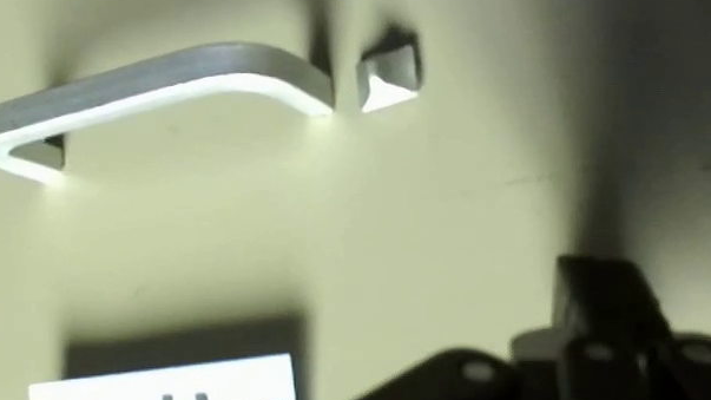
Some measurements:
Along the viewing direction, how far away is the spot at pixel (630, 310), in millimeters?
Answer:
139 millimeters
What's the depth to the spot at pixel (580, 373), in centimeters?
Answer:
11.8 centimeters
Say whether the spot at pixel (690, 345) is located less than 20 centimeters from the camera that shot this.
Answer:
yes
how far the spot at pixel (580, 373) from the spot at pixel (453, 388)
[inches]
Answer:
0.7 inches
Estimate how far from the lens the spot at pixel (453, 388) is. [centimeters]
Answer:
11.3 centimeters
